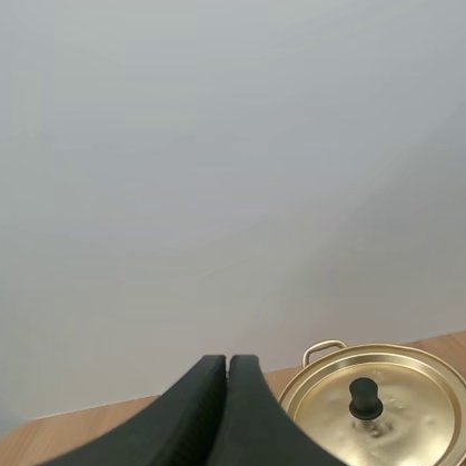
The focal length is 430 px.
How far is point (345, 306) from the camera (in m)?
0.539
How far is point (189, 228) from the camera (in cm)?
48.6
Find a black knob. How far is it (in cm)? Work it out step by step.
Position in the image: (365, 406)
Endpoints: (365, 378), (365, 419)
Apparent span = 419 - 378 = 41 px
True span: about 3.3 cm
Distance from the camera = focal length * true span / apparent span = 430 * 3.3 / 41 = 34.6 cm
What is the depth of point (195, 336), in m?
0.537
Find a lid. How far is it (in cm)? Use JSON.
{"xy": [387, 408], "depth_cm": 35.7}
